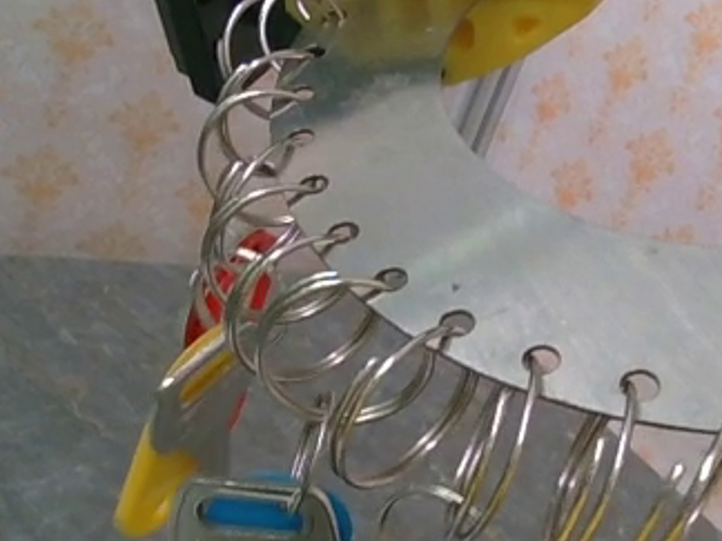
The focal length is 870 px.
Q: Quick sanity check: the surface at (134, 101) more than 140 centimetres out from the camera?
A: Nope.
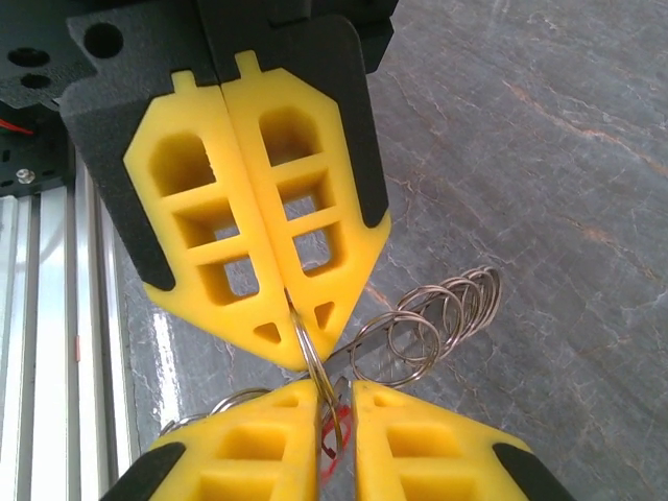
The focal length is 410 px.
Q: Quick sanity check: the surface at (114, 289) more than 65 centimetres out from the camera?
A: Nope.
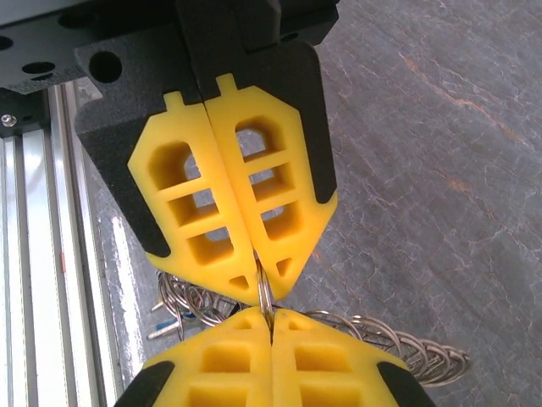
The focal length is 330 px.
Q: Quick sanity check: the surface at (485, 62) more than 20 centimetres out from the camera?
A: Yep.
